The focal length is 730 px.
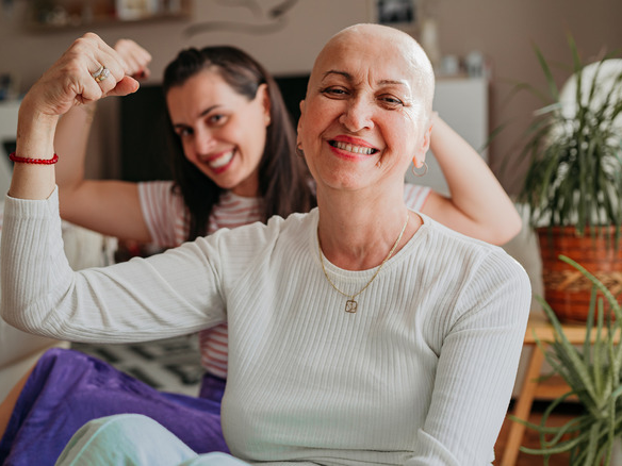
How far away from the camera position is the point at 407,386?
1002 millimetres

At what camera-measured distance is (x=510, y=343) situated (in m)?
0.95

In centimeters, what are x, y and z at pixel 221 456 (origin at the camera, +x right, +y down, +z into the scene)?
(-11, 27, 86)

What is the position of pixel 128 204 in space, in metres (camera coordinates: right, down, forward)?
(-0.43, -0.07, 1.73)

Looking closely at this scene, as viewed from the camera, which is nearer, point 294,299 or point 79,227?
point 294,299

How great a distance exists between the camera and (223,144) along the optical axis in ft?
5.30

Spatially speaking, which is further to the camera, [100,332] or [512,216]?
[512,216]

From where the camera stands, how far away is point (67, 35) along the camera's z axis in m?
5.68

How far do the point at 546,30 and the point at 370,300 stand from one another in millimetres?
4149

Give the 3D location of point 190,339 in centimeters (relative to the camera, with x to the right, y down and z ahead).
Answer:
(-62, 55, 375)

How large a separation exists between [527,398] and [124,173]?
4.17 m

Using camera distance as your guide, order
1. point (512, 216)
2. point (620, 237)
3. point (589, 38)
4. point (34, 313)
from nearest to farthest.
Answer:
point (34, 313)
point (512, 216)
point (620, 237)
point (589, 38)

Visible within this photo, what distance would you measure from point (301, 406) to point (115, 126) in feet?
16.1

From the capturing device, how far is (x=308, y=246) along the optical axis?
117cm

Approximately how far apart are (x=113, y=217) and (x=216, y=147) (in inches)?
12.5

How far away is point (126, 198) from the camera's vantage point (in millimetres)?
1727

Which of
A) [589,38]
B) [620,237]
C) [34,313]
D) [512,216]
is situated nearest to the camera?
[34,313]

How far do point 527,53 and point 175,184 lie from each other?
12.0ft

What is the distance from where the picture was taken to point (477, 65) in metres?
4.63

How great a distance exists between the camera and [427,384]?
1007mm

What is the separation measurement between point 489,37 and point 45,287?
4.33 meters

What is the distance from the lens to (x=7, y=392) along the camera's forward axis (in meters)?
1.69
